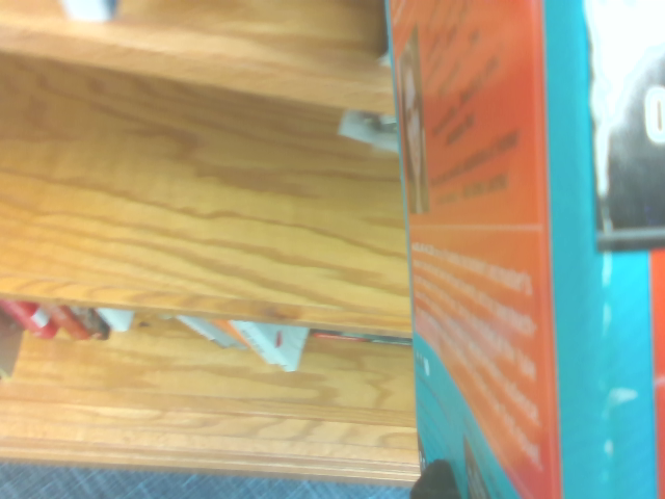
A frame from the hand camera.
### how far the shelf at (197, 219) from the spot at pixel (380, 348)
Estimated: 51.5 cm.

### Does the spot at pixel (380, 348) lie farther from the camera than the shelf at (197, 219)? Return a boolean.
True

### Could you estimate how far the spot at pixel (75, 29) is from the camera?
30.5 cm.

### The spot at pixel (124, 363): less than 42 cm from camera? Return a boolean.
False

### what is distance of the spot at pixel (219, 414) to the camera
Depth: 97.2 cm.

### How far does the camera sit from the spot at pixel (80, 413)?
93.0 cm or so.

